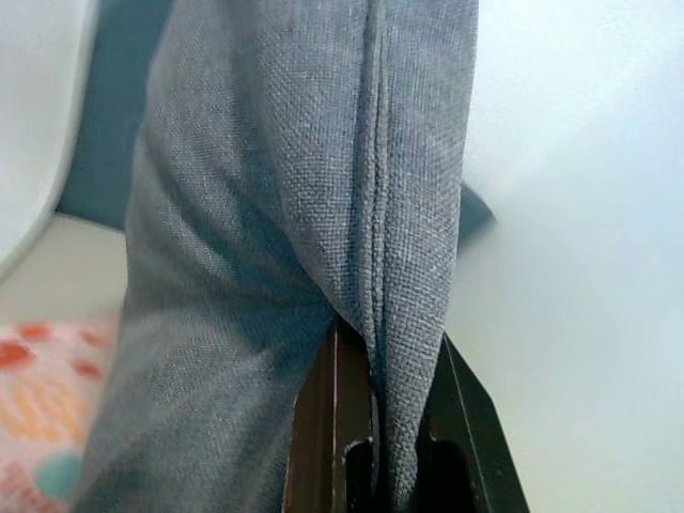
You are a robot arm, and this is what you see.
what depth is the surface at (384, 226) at It's about 0.076m away.
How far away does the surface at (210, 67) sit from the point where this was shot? 0.127m, roughly.
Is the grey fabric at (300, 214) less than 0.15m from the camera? yes
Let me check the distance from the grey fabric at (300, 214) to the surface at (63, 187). They're about 0.823m apart.
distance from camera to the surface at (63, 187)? Roughly 0.747m.
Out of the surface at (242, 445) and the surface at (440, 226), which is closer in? The surface at (440, 226) is nearer.
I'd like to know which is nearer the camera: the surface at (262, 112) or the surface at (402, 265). The surface at (402, 265) is closer to the camera.
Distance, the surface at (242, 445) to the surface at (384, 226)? That's roughly 0.069m.
